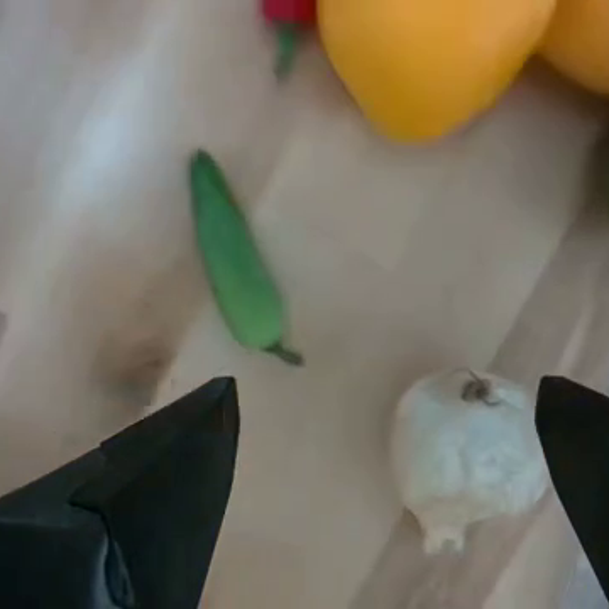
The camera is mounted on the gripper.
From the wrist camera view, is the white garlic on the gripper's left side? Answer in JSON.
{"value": false}
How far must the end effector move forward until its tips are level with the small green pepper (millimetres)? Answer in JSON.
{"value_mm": 44}
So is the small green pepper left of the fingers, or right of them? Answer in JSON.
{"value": "left"}
